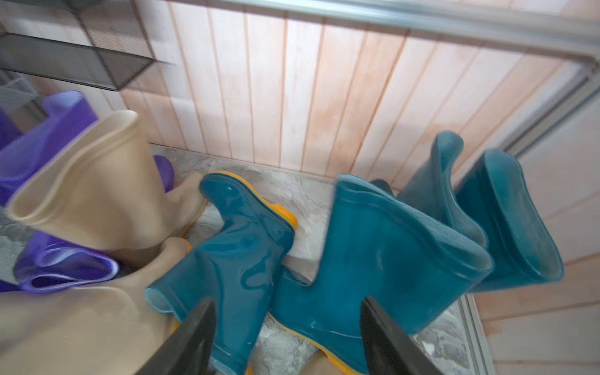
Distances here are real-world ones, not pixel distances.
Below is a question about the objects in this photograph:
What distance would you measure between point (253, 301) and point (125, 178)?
24.3cm

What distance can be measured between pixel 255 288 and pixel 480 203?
1.050ft

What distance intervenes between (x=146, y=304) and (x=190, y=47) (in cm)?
44.4

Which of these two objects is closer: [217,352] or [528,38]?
[217,352]

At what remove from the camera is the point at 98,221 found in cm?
27.4

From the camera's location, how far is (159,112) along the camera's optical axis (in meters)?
0.56

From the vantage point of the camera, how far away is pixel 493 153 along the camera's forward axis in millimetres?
308

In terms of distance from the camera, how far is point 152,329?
0.24 metres

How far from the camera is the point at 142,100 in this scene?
1.778 feet

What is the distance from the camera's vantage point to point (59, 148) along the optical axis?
270 millimetres

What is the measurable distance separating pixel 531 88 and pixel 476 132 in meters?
0.10

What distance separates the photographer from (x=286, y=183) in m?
0.58

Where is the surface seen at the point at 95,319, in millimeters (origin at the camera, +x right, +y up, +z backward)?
(-225, -135, -225)

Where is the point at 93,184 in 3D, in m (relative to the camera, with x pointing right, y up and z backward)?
(-0.262, 0.003, -0.260)

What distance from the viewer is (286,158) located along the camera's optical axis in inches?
23.71

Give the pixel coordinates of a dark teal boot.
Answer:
[377,247]

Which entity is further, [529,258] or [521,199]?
[521,199]

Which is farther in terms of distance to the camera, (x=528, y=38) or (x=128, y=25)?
(x=128, y=25)
